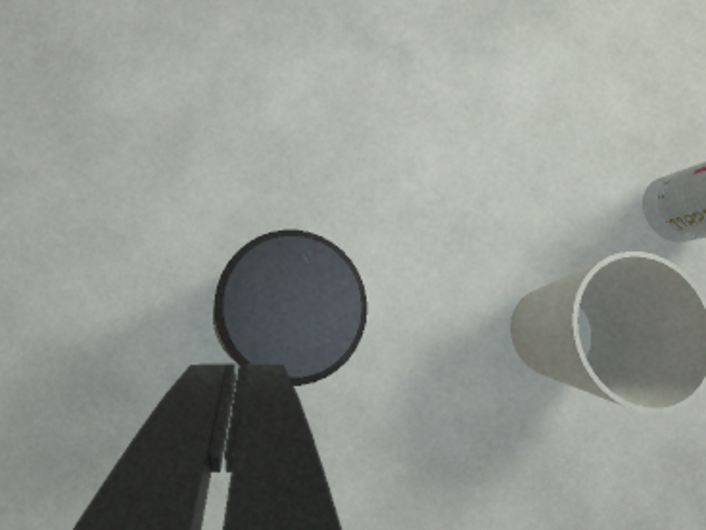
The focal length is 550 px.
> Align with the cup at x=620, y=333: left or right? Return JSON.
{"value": "right"}
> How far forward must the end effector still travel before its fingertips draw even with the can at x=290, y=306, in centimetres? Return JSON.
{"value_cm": 12.6}
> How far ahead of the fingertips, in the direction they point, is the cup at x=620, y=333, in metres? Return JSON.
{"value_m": 0.217}
